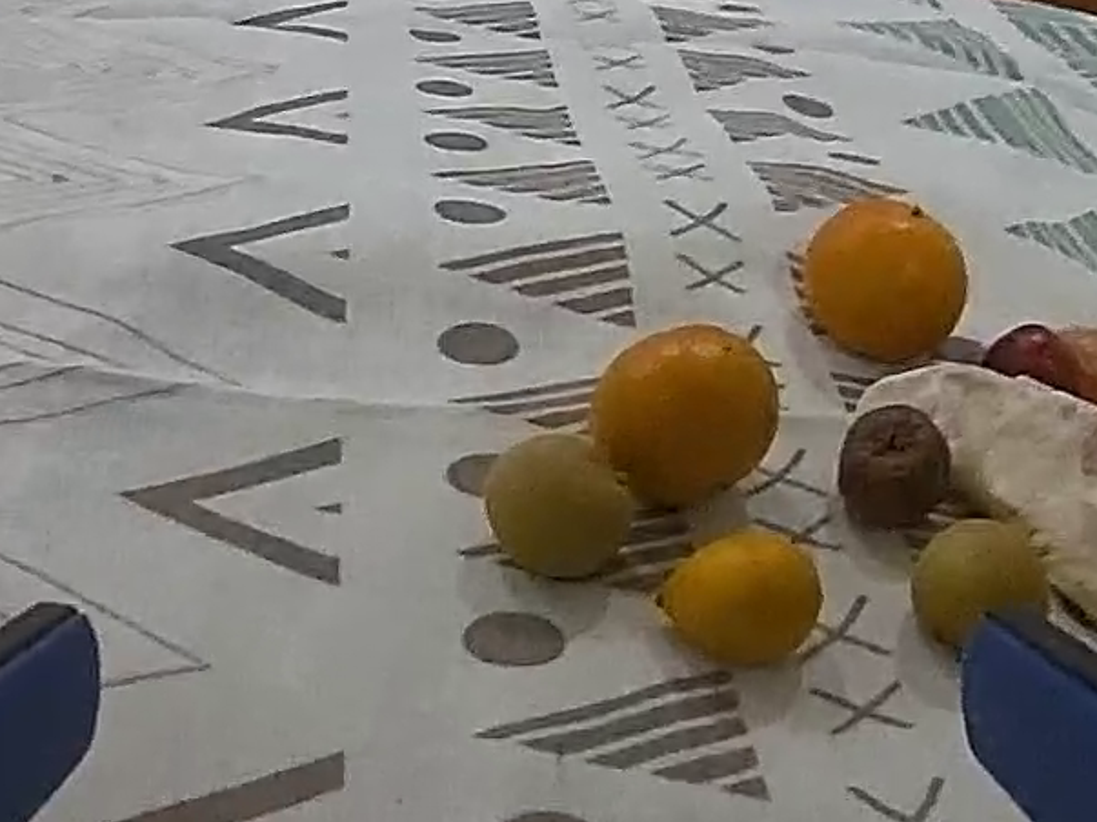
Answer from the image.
Which of the two, the small orange fruit at pixel 886,284 or the lemon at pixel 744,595, is longer in real life?
Answer:
small orange fruit
To get the small orange fruit at pixel 886,284 to the lemon, which way does it have to go in the frame: down or up?
Answer:
down
